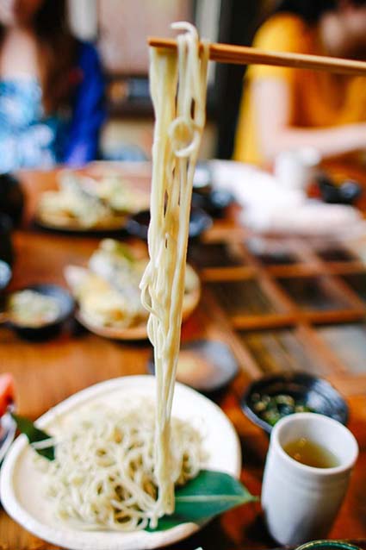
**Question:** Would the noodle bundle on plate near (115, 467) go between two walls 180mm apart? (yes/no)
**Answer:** yes

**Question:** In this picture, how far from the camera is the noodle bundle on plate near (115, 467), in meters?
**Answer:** Depth: 0.61m.

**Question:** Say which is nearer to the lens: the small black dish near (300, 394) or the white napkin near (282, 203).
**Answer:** The small black dish.

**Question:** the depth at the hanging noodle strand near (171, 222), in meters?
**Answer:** Depth: 0.51m.

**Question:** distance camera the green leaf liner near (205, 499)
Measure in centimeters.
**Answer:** I'd estimate 58cm.

